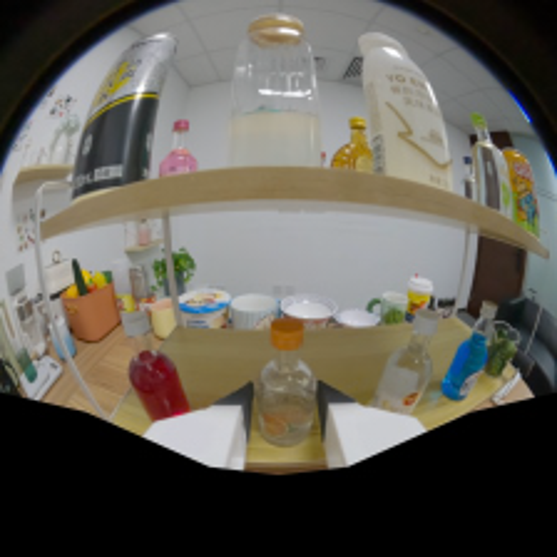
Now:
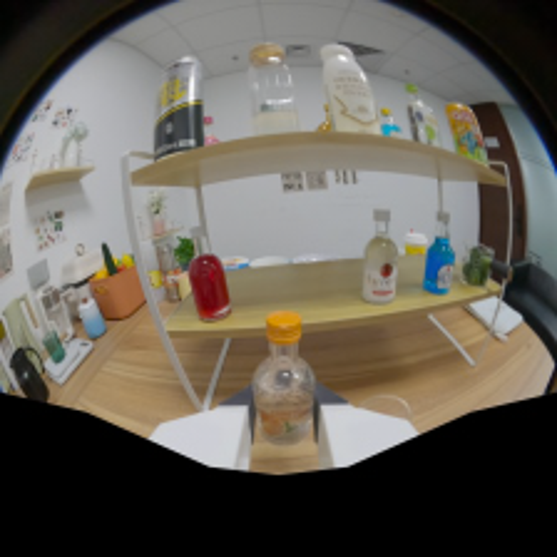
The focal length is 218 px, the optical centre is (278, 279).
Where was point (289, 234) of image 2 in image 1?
[281, 257]
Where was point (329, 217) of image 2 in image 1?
[324, 243]
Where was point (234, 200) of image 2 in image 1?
[228, 215]
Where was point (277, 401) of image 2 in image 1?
moved
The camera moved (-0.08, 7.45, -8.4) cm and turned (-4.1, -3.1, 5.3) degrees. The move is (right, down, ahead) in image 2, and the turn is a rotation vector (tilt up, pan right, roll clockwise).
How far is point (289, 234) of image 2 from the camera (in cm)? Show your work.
In image 1: (281, 257)
Lens distortion: small
Without the rotation = (281, 257) rotated by (4.1, 3.1, -5.3) degrees = (290, 240)
Parallax in y = 240 - 234 = 6 px, too small to triangulate
Depth ≈ 201.1 cm
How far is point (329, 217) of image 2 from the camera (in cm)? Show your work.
In image 1: (324, 243)
Lens distortion: small
Without the rotation = (324, 243) rotated by (4.1, 3.1, -5.3) degrees = (333, 221)
Parallax in x = 333 - 329 = 4 px, too small to triangulate
Depth ≈ 194.4 cm
